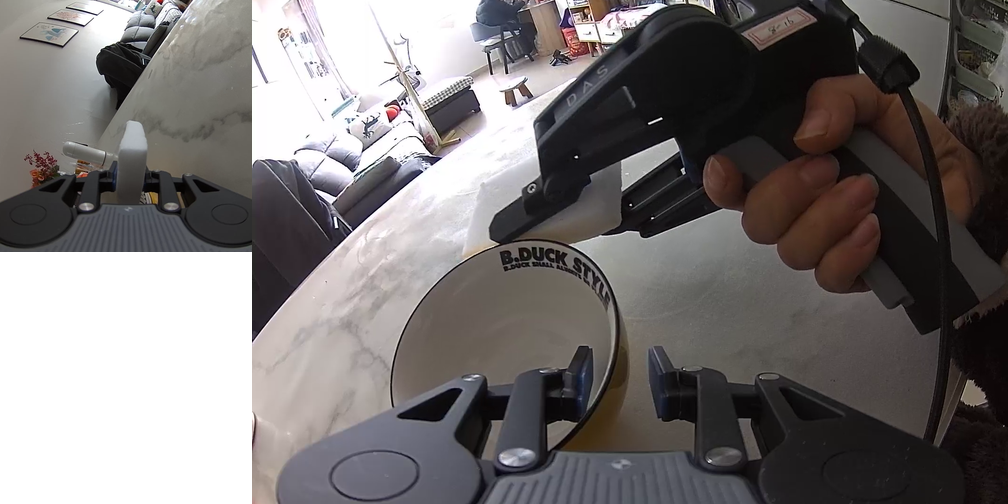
Where along the depth axis is the point at (243, 78), counting from the camera, in centimeters? Answer in JSON. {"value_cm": 10.4}
Find the distance between the marble table at pixel (212, 87) and the camera. Measure in centimeters. Answer in JSON. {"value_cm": 14.7}
Of the two, the white cylinder at pixel (84, 153) and the sponge at pixel (132, 159), which is closest to the camera? Answer in JSON. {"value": "sponge"}
Need depth of the dark jacket at pixel (121, 64) from the camera. Measure in centimeters. Answer in JSON. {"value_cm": 97.6}
Can you see whether the point at (245, 127) or the point at (40, 133) is farther from the camera? Answer in JSON. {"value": "point at (40, 133)"}
Which has the larger depth value, the point at (159, 119) or the point at (53, 70)? Answer in JSON. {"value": "point at (53, 70)"}
How far is the point at (86, 155) from where the picture was taken, in centimeters? Answer in JSON. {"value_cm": 57.7}
